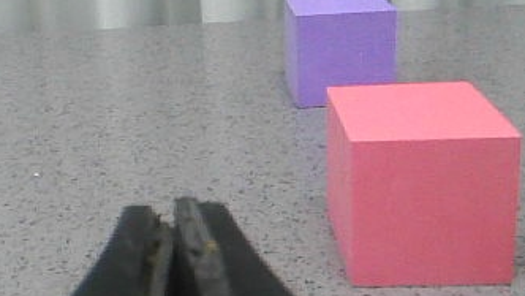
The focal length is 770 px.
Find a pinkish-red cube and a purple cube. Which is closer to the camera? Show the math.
Pinkish-red cube: pixel (424, 154), depth ≈ 27.8 cm
Purple cube: pixel (339, 34), depth ≈ 47.1 cm
Depths: 27.8 < 47.1
Closer to the camera: pinkish-red cube
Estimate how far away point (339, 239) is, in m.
0.321
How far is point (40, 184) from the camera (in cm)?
40.2
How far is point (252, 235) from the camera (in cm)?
33.9
